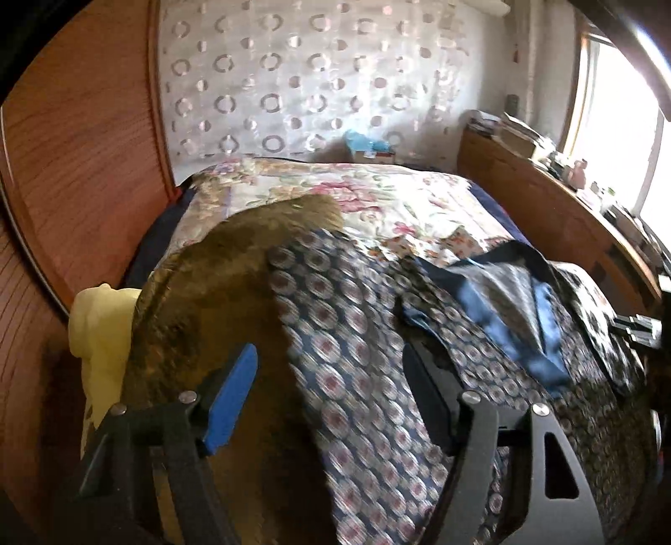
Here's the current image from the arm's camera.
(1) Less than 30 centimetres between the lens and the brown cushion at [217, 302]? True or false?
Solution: true
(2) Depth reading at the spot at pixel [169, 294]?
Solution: approx. 18.4 centimetres
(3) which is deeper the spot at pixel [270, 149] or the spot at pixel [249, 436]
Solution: the spot at pixel [270, 149]
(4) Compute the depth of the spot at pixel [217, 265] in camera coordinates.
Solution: approx. 19.4 centimetres
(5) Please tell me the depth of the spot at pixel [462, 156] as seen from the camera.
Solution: approx. 174.7 centimetres
